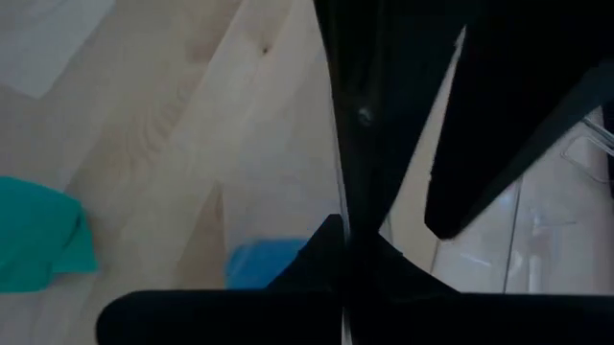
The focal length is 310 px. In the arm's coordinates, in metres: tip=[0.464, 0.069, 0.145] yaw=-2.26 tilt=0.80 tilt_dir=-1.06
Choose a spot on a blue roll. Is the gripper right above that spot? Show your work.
Blue roll: pixel (261, 264)
Where the gripper would land: (340, 228)
Error right in the image ≈ 0.003 m
Error up in the image ≈ 0.001 m
Image right, in the arm's axes = (cos(yaw), sin(yaw)) = (cos(-2.26), sin(-2.26)) = (-0.636, -0.772)
Image up, in the arm's axes = (-sin(yaw), cos(yaw)) = (0.772, -0.636)
Move = error right × image right + error up × image up = 0.003 × (-0.636, -0.772) + 0.001 × (0.772, -0.636) = (-0.001, -0.003) m
New position = tip + move = (0.464, 0.069) + (-0.001, -0.003) = (0.463, 0.066) m
Distance to move = √((-0.001)² + (-0.003)²) = 0.003 m
Lined up (within 0.02 m)? 0.003 < 0.02, so yes
